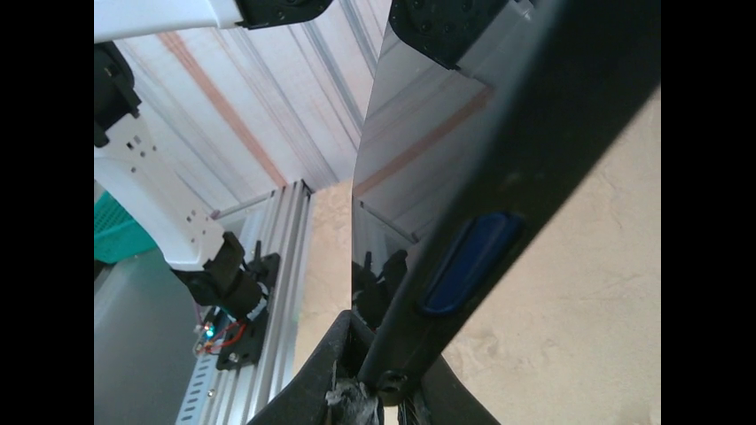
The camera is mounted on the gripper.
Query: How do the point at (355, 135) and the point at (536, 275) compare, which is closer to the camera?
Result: The point at (536, 275).
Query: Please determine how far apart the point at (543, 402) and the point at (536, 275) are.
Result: 14 cm.
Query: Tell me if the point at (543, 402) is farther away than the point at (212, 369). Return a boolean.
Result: False
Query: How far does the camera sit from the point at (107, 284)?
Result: 83 cm.
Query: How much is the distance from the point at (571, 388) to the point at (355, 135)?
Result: 56 cm.
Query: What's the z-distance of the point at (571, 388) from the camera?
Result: 31 cm.
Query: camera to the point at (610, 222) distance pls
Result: 41 cm.
